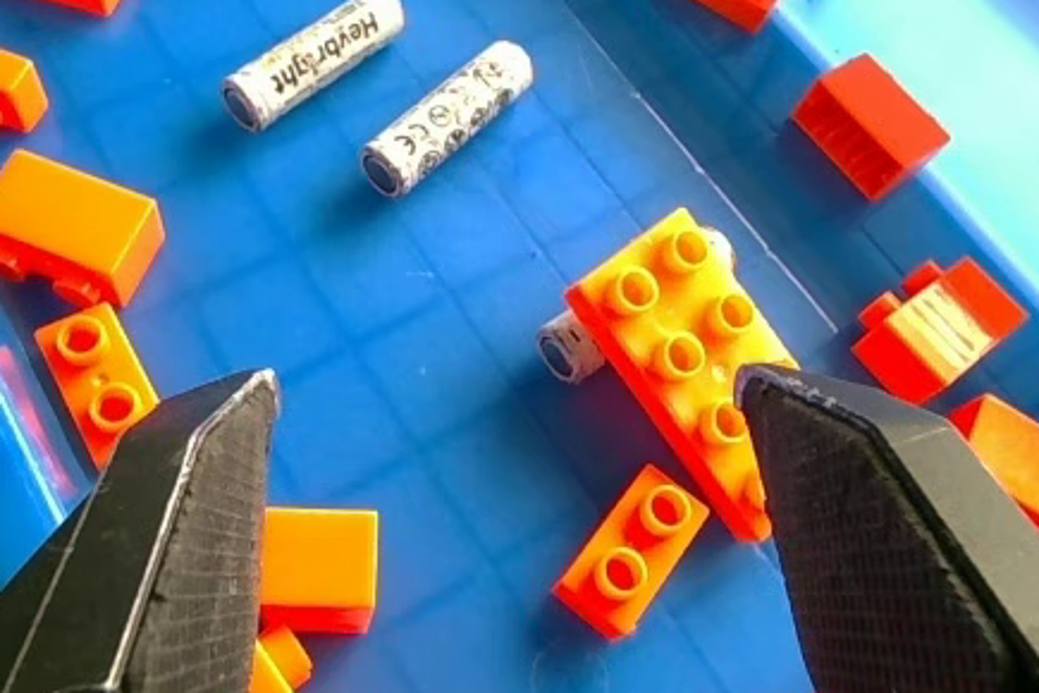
If tape were laid horizontally from the left edge of the picture, which would it reach only using more tape, the battery @ (361, 27) or the large orange block @ (665, 309)? -> the large orange block
If a divider were set up midway between the large orange block @ (665, 309) and the battery @ (361, 27), which compartment would the battery @ (361, 27) end up in, from the camera's view: left or right? -> left
With y measured downward from the top of the image, whose center has the higher y number, the battery @ (361, 27) or the large orange block @ (665, 309)? -> the large orange block
